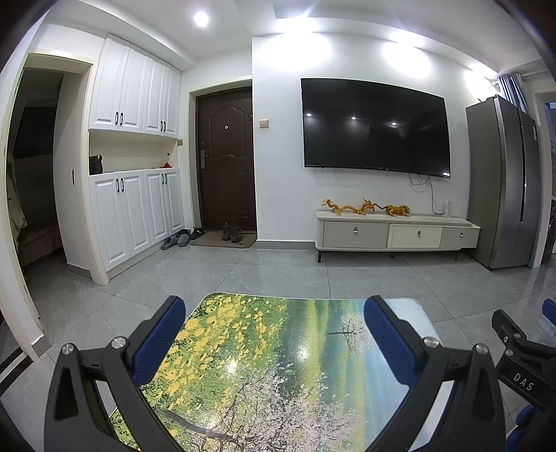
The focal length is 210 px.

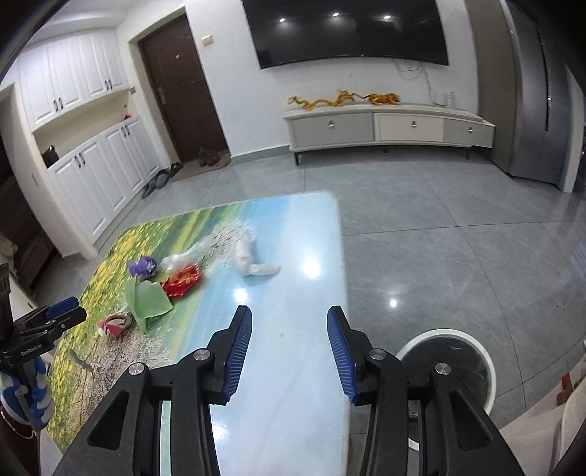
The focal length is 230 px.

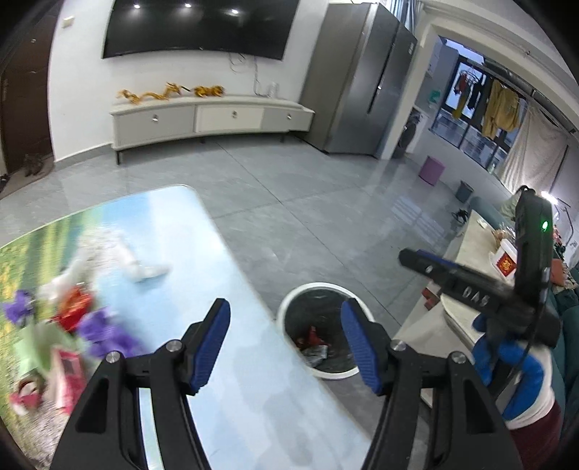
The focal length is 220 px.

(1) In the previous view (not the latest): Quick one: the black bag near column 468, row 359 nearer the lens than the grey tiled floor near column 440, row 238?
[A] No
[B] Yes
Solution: B
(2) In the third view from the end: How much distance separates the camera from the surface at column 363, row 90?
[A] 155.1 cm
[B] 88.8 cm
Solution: A
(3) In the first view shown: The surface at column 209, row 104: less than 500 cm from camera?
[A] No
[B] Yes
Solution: B
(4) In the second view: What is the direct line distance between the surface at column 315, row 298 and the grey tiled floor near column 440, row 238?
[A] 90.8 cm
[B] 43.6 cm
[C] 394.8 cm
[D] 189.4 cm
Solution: A
